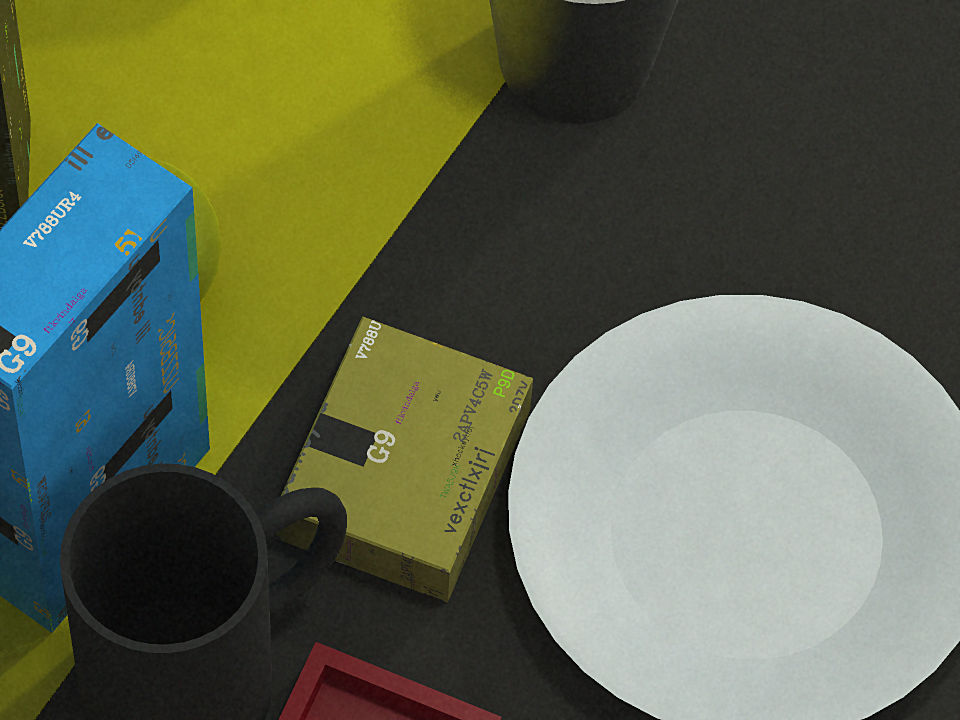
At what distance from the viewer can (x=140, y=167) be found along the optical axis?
1280 mm

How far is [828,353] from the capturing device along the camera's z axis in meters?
1.461

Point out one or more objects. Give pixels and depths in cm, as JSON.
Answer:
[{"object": "box", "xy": [92, 350], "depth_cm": 128.7}]

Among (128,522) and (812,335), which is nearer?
(128,522)

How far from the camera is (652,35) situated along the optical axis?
1.467 meters

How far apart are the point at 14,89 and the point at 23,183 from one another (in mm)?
51

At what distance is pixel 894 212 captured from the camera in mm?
1507

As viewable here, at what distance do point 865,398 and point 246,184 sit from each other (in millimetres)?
244

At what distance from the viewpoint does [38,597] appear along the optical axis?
139.6cm

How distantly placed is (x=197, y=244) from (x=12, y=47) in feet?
0.312

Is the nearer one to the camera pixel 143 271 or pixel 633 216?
pixel 143 271

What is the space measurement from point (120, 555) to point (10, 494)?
0.202ft

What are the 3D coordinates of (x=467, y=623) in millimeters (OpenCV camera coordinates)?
(-4, 93, 1428)

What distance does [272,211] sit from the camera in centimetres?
149.8

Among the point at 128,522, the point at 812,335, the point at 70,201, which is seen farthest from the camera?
the point at 812,335

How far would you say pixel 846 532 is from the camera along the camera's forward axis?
1444 mm

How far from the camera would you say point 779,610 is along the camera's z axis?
1430 millimetres

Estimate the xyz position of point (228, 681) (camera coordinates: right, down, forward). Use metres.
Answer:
(-0.083, 0.107, 1.340)
